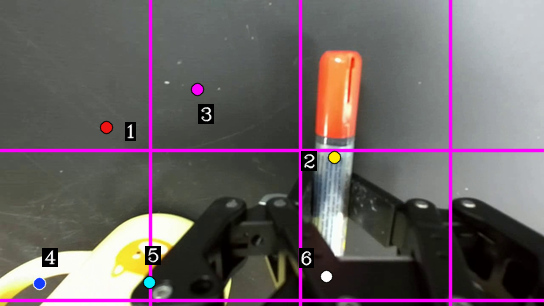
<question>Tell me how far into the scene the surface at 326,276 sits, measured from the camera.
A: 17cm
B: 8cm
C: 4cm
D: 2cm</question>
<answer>B</answer>
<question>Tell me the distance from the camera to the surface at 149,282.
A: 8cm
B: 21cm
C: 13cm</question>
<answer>A</answer>
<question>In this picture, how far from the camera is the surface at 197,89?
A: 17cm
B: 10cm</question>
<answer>A</answer>
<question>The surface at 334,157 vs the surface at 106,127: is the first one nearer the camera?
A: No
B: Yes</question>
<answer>B</answer>
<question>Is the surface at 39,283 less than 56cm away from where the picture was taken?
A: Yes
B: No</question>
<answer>A</answer>
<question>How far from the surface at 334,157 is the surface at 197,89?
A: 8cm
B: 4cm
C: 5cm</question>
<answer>A</answer>
